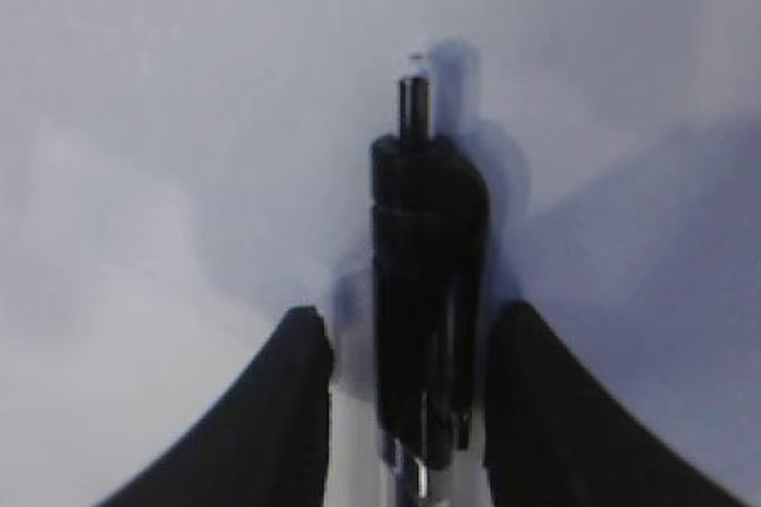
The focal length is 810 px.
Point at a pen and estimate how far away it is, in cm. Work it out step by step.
Position in the image: (429, 193)
Endpoints: (375, 330), (473, 329)
Size in pixels = sqrt((473 - 375)^2 + (330 - 329)^2) = 98 px
Physical size: about 1.4 cm
Depth = focal length * physical size / size in pixels = 810 * 1.4 / 98 = 11.6 cm
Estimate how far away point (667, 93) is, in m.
0.11
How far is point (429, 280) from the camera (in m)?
0.11
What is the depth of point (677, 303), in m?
0.12
